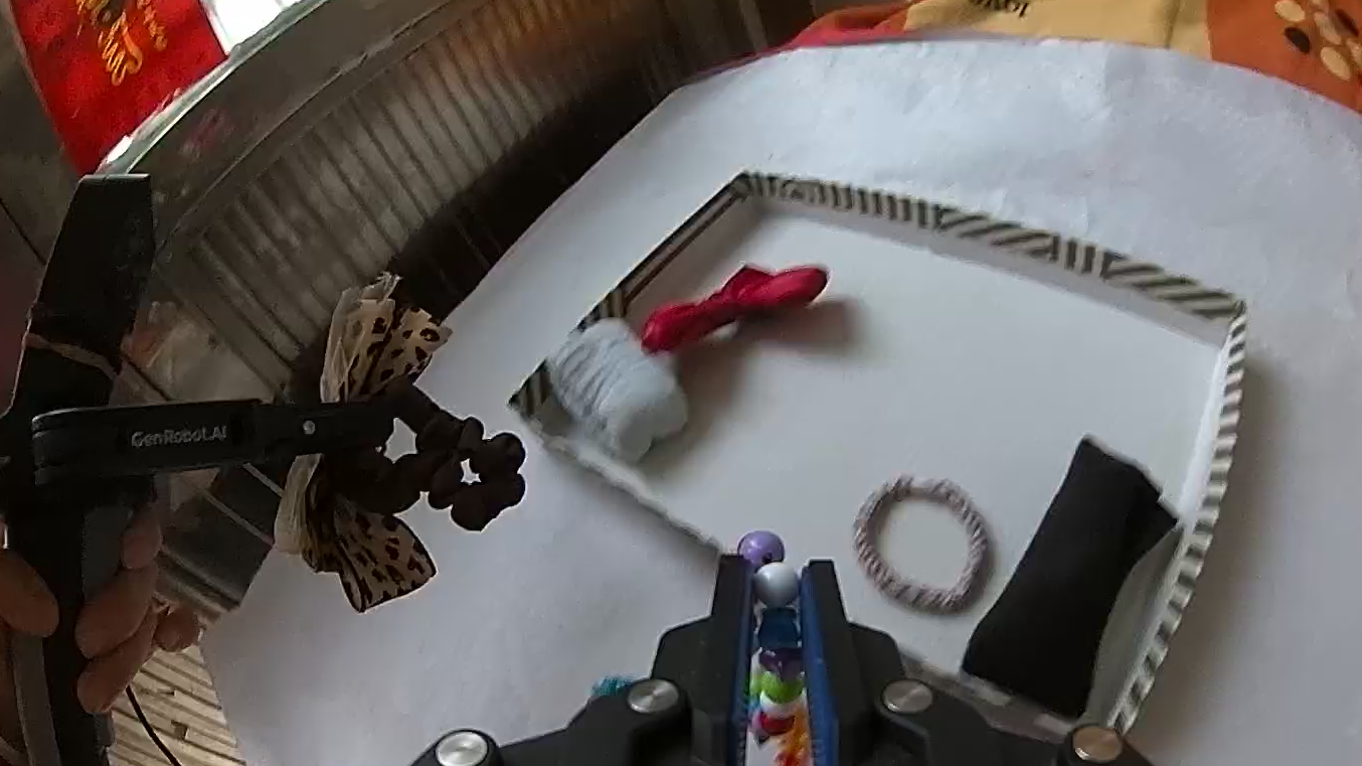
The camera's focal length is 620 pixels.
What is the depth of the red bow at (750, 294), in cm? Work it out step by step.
Physical size ≈ 10.6 cm
Endpoints: (639, 334), (823, 269)
Apparent size = sqrt((823 - 639)^2 + (334 - 269)^2) = 195 px
Depth = focal length * physical size / apparent size = 620 * 10.6 / 195 = 33.7 cm
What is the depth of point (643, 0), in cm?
61.2
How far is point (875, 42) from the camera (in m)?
0.446
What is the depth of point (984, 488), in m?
0.259
